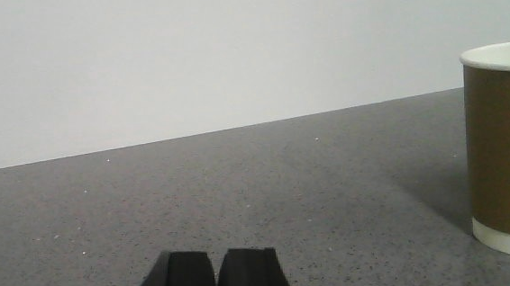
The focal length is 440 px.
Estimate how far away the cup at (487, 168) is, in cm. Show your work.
True size ≈ 14.1 cm
Edge pixels: (487, 46), (487, 245)
Size in the image = 245 - 46 = 199 px
Depth = focal length × true size / size in the image = 440 × 14.1 / 199 = 31.2 cm
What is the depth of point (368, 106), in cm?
69.4
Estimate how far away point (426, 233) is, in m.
0.343
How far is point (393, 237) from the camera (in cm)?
34.3
